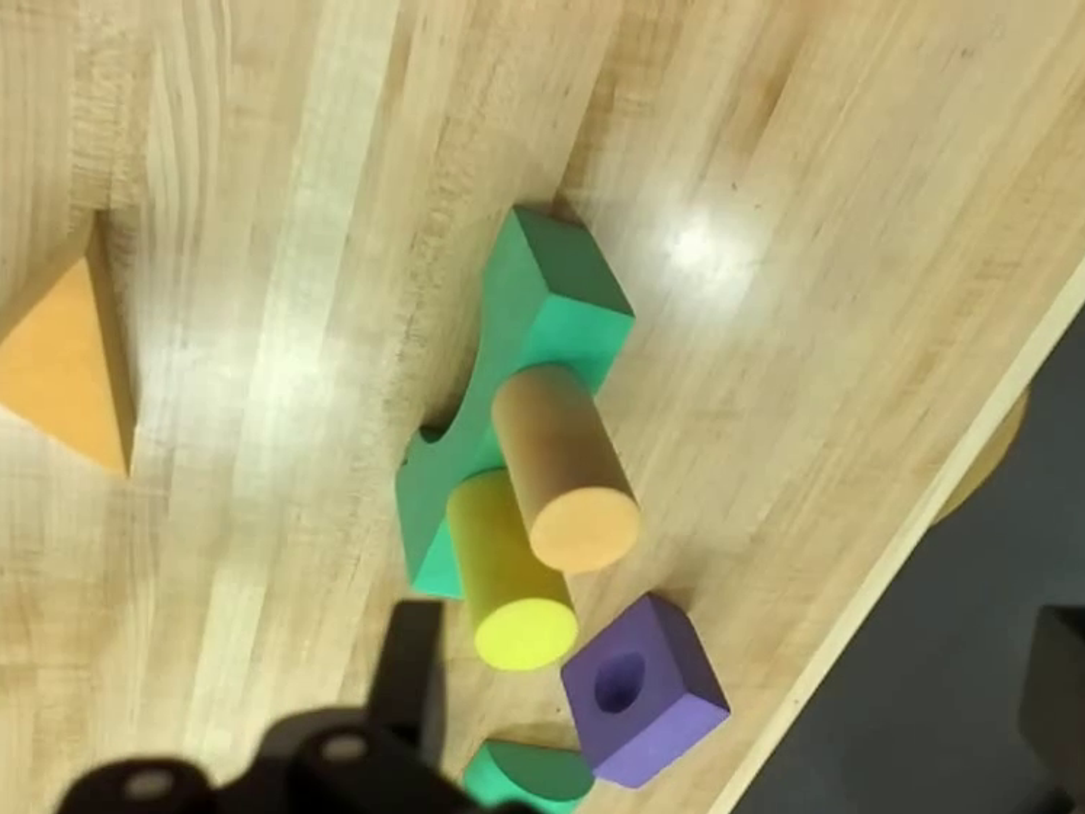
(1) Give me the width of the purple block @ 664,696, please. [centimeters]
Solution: 8.8 centimeters.
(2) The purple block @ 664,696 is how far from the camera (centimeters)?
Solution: 55.9 centimeters.
